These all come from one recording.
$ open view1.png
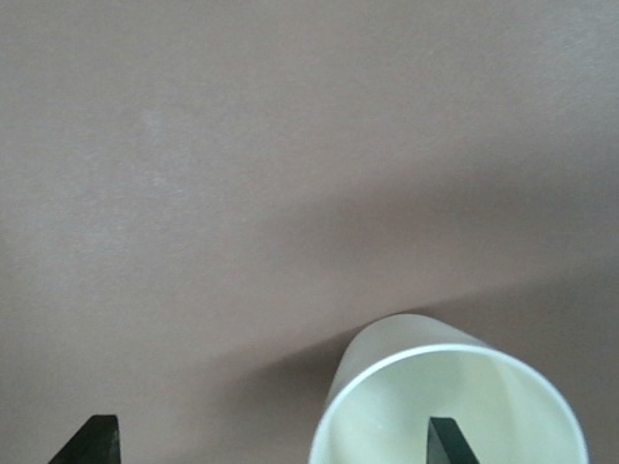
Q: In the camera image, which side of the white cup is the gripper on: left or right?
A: left
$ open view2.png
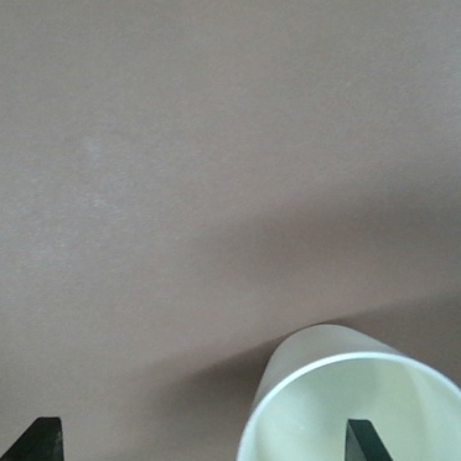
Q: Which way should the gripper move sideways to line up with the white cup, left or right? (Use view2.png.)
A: right
